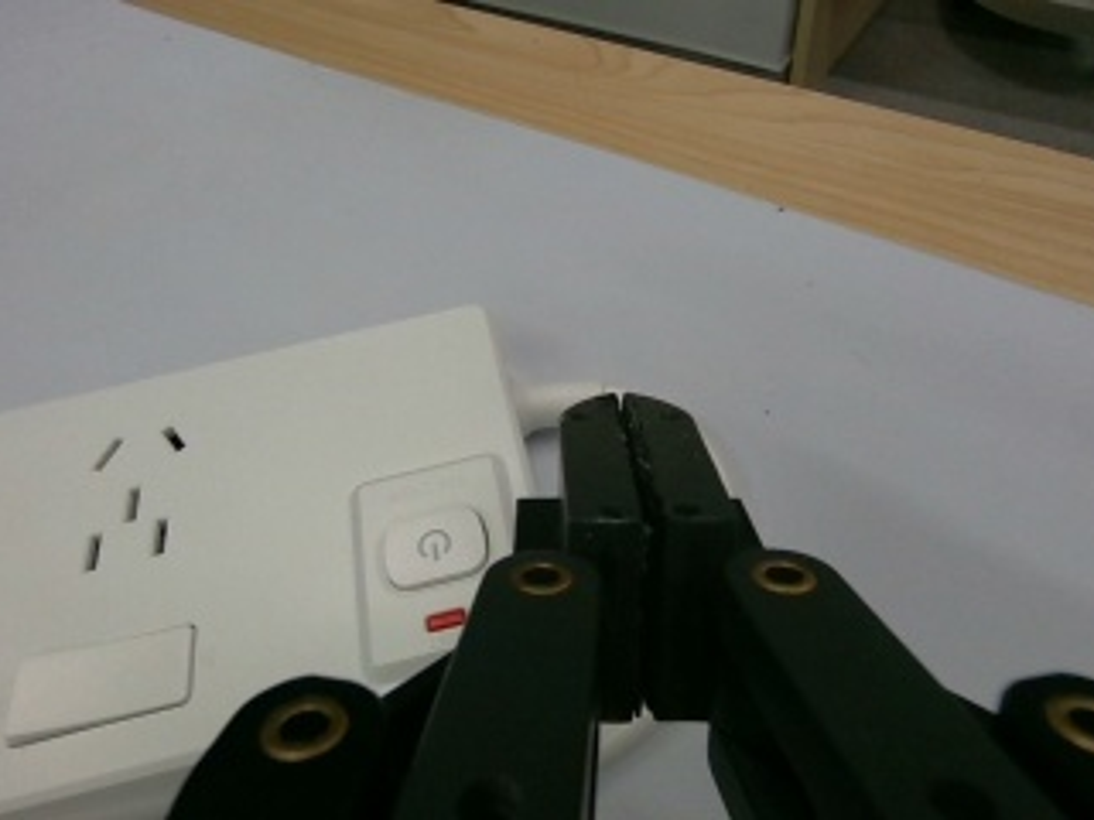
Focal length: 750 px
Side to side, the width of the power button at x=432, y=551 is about 18 millimetres.
